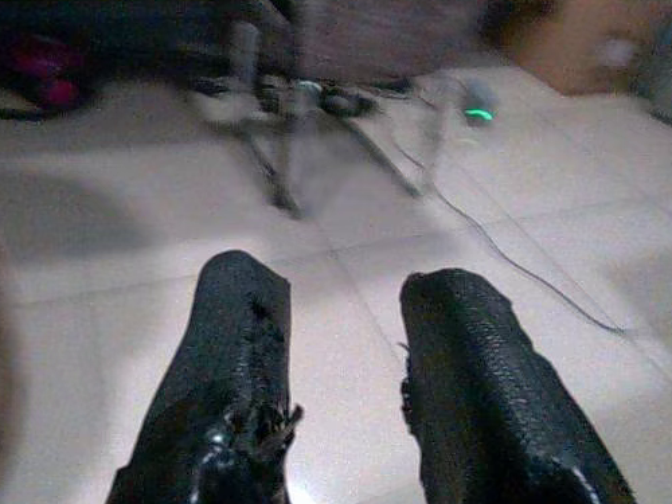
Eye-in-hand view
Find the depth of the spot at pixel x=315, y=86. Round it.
It's 114 centimeters away.
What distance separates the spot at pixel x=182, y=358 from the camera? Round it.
Approximately 7 centimeters.
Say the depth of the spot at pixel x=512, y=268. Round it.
Estimated at 132 centimeters.
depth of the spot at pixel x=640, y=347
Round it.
120 centimeters or so.
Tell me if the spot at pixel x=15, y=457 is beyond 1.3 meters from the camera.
No
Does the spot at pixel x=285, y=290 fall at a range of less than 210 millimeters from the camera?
Yes
